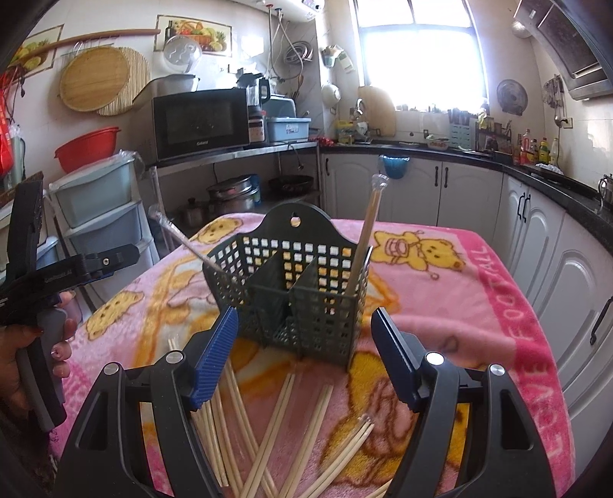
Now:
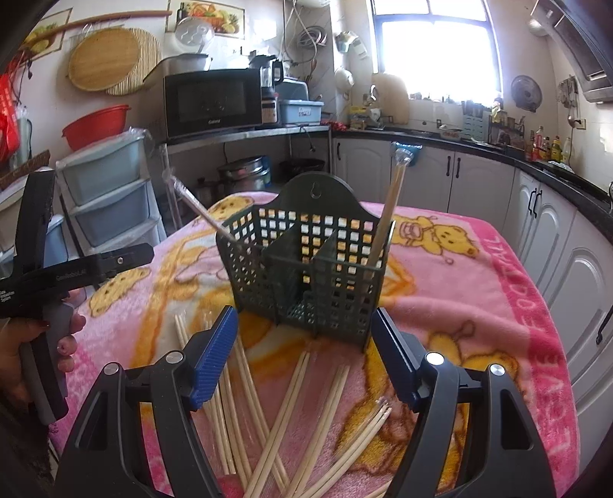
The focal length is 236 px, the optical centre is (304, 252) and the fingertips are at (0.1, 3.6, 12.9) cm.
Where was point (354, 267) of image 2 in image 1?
[332, 296]
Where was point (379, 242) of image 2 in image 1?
[357, 267]
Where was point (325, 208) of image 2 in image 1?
[305, 236]
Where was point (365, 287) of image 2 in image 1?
[343, 313]
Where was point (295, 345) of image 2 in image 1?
[281, 367]
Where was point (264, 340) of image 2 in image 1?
[252, 362]
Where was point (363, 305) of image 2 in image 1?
[343, 329]
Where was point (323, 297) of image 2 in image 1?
[304, 322]
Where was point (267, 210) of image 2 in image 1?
[251, 238]
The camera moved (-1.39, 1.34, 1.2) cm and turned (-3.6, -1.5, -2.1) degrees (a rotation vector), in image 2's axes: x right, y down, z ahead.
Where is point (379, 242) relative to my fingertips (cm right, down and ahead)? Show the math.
Match in image 1: (357, 267)
Lens distortion: too large to triangulate
Estimated depth: about 22.3 cm
Right of the camera: about 7.4 cm
Down from the camera: about -1.0 cm
From the fingertips = (right, down, depth) - fingertips = (7.4, -1.0, 22.3) - (0.1, 3.6, 12.9) = (7.3, -4.6, 9.4) cm
Would the fingertips close on that exact spot? no
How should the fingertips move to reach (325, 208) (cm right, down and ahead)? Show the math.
Match in image 1: (305, 236)
Lens distortion: small
Without the rotation = (305, 236) rotated by (3.6, 1.5, 2.1) degrees = (312, 221)
Disparity in x = 312 - 325 = -13 px
Pixels from centre = 312 - 304 = 8 px
Depth = (focal length * move right - pixels from centre * move ahead) / disparity = (236 * (-1.39) - 8 * 1.2) / (-13) = (-328.04 - 9.6) / (-13) = -337.64 / (-13) = 26.0 cm
Right of the camera = (x - centre x) * depth / focal length = (325 - 304) * 26.0 / 236 = 2.3 cm
Down from the camera = (y - centre y) * depth / focal length = (208 - 252) * 26.0 / 236 = -4.8 cm
From the fingertips = (right, down, depth) - fingertips = (2.3, -4.8, 26.0) - (0.1, 3.6, 12.9) = (2.2, -8.4, 13.1) cm
Would the fingertips close on that exact spot? no
